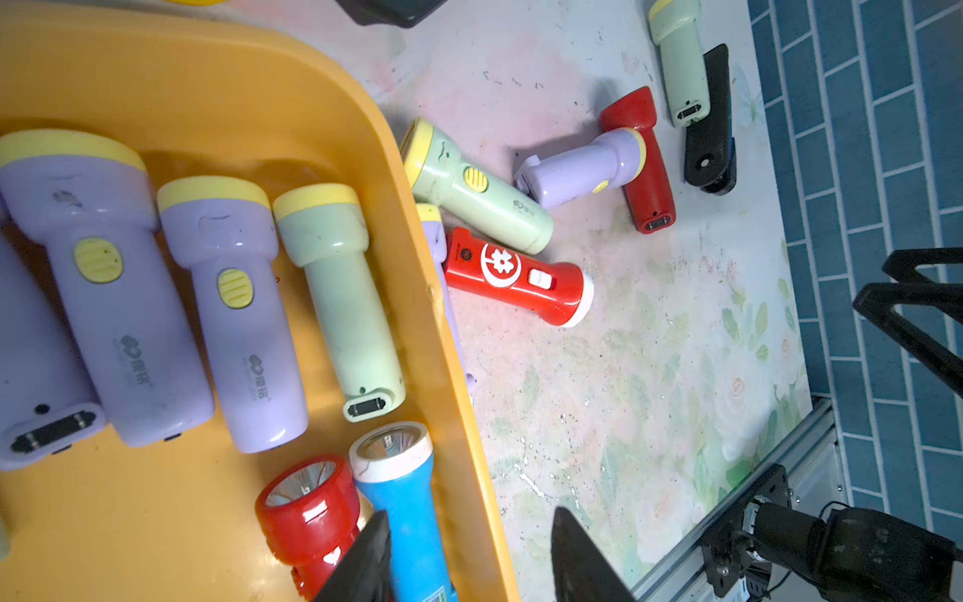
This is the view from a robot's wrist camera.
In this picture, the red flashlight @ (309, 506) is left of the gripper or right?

left

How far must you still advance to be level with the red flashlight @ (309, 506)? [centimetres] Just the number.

4.4

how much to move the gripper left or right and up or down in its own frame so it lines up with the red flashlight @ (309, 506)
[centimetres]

left: 7.7, then down: 5.8

